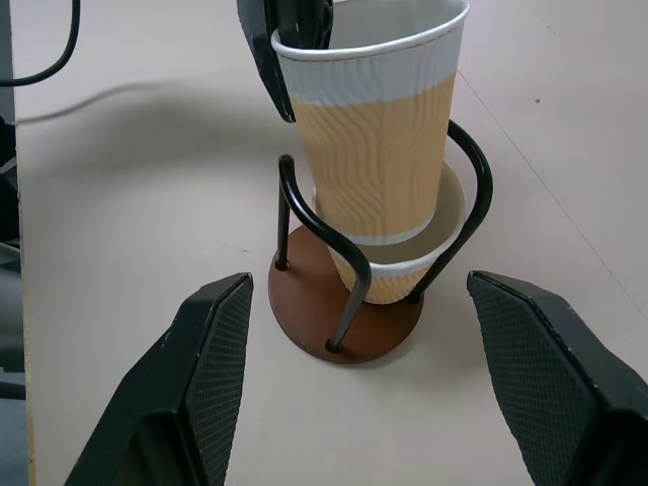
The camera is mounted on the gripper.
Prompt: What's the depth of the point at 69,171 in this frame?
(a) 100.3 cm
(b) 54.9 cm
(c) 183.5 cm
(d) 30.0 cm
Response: (d)

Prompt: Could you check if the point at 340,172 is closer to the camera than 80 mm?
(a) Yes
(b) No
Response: (b)

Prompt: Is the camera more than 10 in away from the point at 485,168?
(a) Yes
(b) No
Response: (b)

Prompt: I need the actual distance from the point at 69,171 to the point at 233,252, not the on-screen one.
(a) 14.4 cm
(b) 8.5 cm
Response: (a)

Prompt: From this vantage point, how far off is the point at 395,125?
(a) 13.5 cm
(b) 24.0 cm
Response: (a)

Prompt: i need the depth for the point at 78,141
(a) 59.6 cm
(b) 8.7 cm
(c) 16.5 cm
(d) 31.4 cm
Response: (d)

